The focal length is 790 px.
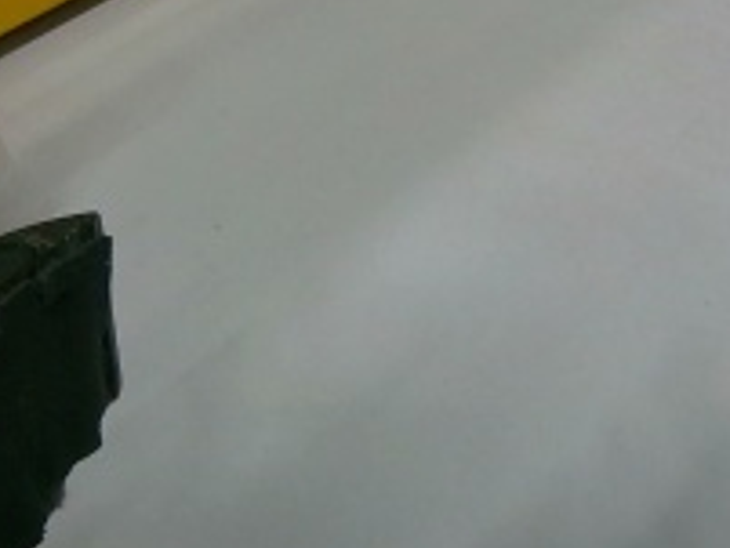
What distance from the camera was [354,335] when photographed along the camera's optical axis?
7.18 inches

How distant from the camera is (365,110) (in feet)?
0.738

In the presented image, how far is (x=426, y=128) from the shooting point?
22.0cm

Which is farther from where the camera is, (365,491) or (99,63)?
(99,63)

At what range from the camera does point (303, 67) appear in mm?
238

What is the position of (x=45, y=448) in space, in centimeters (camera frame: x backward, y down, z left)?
(-7.8, 1.6, 3.0)

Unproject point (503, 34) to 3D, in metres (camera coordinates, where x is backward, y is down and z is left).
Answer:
(-0.242, -0.076, -0.044)

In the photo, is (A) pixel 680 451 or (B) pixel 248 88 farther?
(B) pixel 248 88

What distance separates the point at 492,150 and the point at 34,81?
0.138m

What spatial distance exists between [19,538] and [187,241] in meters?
0.132

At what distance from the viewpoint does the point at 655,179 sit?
0.204 metres

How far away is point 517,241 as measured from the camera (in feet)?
0.639

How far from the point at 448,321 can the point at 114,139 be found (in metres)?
0.109

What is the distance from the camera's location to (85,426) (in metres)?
0.085

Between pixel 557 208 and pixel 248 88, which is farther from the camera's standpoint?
pixel 248 88

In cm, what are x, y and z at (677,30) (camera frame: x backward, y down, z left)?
(-23.9, -7.7, -9.9)

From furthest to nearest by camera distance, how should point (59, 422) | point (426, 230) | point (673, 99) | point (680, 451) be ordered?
1. point (673, 99)
2. point (426, 230)
3. point (680, 451)
4. point (59, 422)

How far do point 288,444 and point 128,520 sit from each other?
0.034 meters

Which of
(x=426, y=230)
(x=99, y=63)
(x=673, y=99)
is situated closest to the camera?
(x=426, y=230)

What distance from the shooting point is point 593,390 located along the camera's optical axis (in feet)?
0.559

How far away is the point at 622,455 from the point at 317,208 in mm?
95

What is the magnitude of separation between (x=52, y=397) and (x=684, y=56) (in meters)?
0.213

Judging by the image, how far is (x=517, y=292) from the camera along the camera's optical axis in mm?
186
